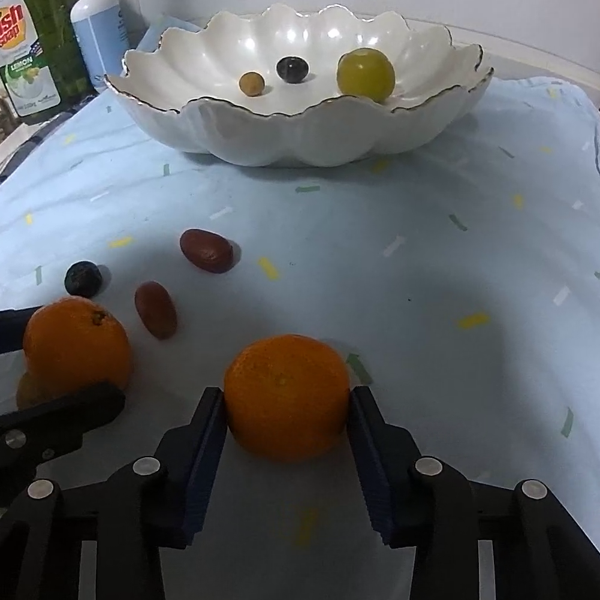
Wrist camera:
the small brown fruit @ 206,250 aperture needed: 0.7 inches.
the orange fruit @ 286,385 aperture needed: 1.5 inches.
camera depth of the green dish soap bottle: 11.2 inches.
